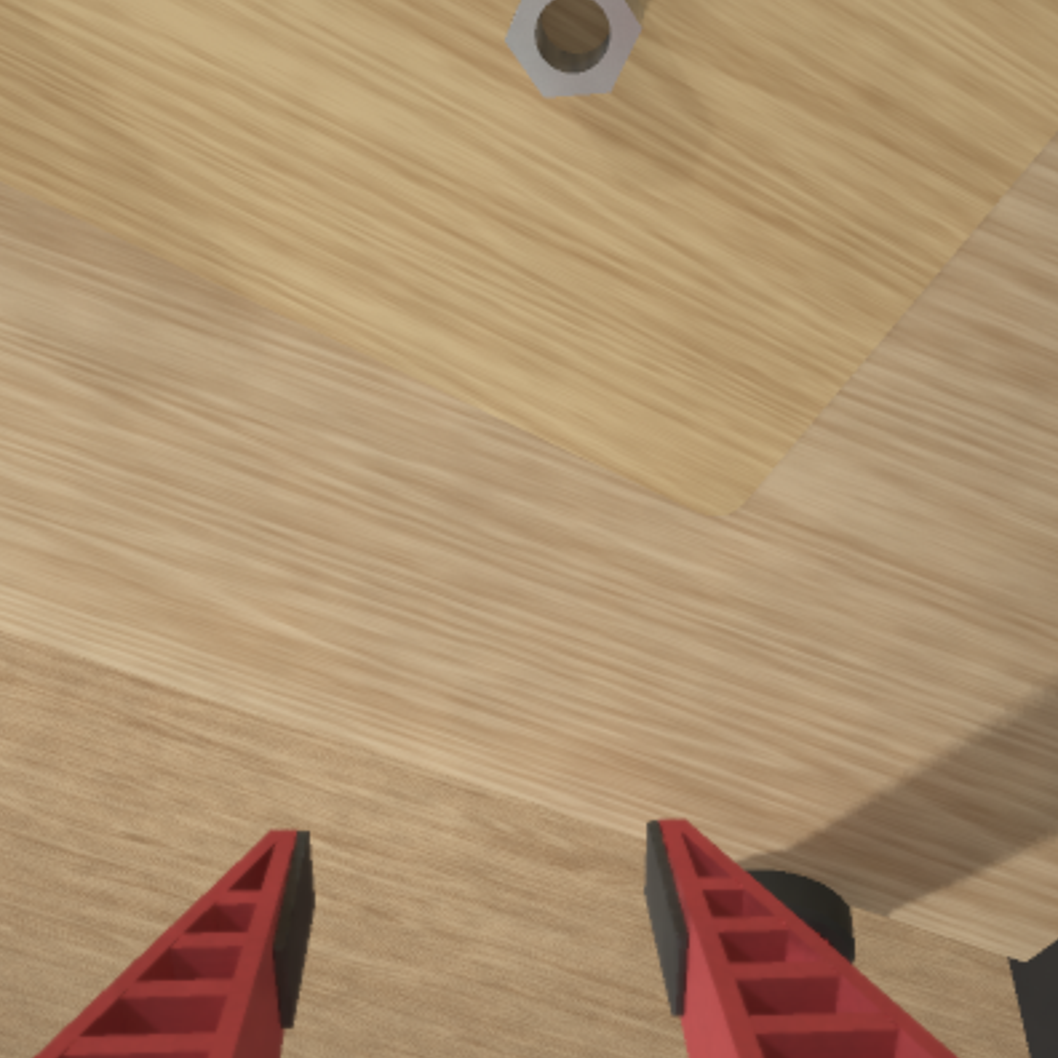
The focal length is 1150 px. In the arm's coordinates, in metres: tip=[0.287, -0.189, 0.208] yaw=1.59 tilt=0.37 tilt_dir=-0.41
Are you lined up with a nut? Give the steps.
Nut: at (559, 62)
Spot straight below the gripper: (604, 87)
Offset right in the image ≈ -0.014 m
Offset up in the image ≈ 0.003 m
Image right, in the arm's axes = (cos(yaw), sin(yaw)) = (cos(1.59), sin(1.59)) = (-0.019, 1.000)
Image up, in the arm's axes = (-sin(yaw), cos(yaw)) = (-1.000, -0.019)
Move = offset right × image right + offset up × image up = -0.014 × (-0.019, 1.000) + 0.003 × (-1.000, -0.019) = (-0.003, -0.014) m
Goal = tip + move = (0.287, -0.189) + (-0.003, -0.014) = (0.284, -0.203) m
Length of the move = √((-0.003)² + (-0.014)²) = 0.014 m
Lined up (within 0.02 m)? 0.014 < 0.02, so yes
